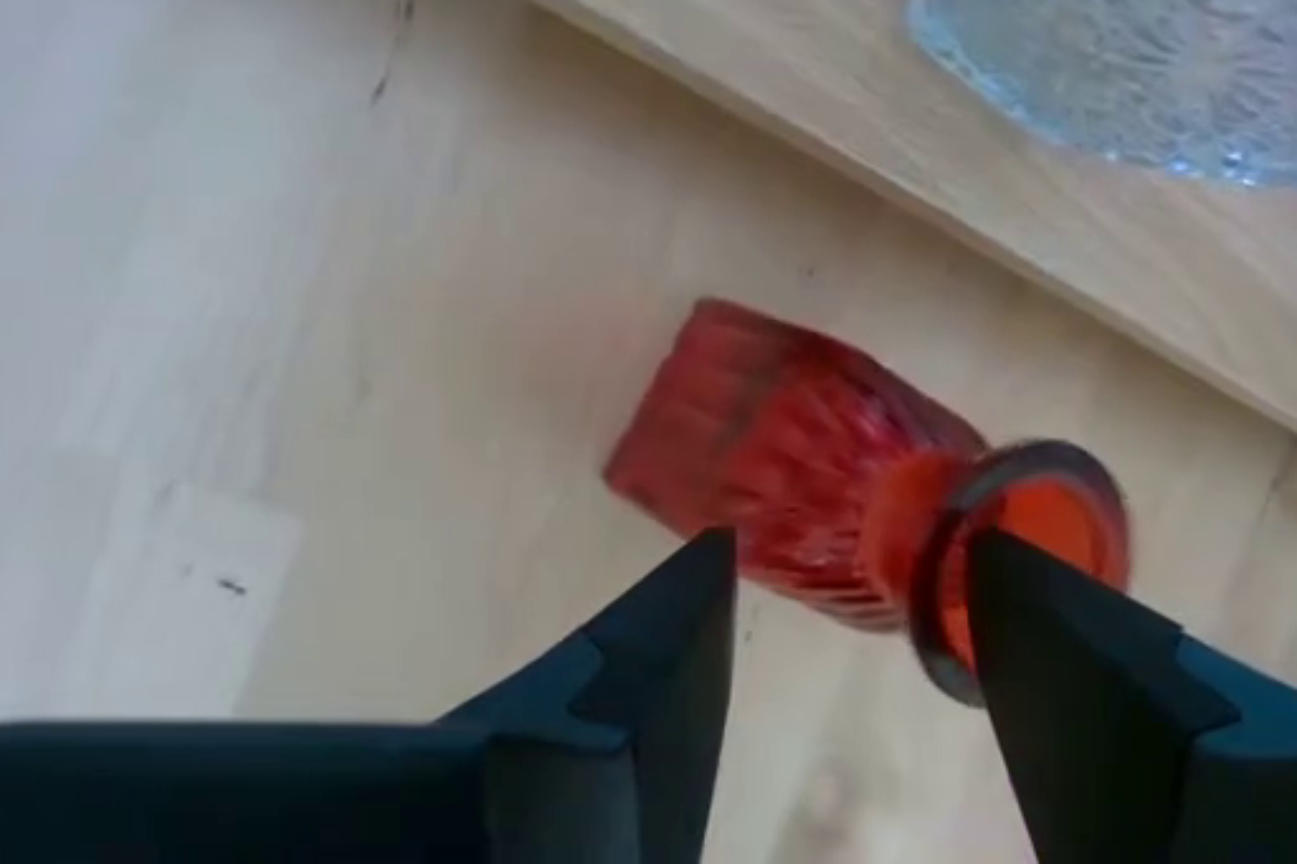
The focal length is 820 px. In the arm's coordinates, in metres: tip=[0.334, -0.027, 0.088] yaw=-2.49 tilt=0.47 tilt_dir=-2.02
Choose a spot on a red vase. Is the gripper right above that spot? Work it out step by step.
Red vase: at (784, 444)
Where the gripper would land: (810, 537)
Error right in the picture ≈ 0.003 m
Error up in the picture ≈ 0.011 m
Picture right, in the arm's axes = (cos(yaw), sin(yaw)) = (cos(-2.49), sin(-2.49)) = (-0.795, -0.606)
Picture up, in the arm's axes = (-sin(yaw), cos(yaw)) = (0.606, -0.795)
Move = error right · picture right + error up · picture up = 0.003 · (-0.795, -0.606) + 0.011 · (0.606, -0.795) = (0.004, -0.011) m
Goal = tip + move = (0.334, -0.027) + (0.004, -0.011) = (0.338, -0.038) m
Distance to move = √(0.004² + (-0.011)²) = 0.012 m
Lined up (within 0.02 m)? 0.012 < 0.02, so yes
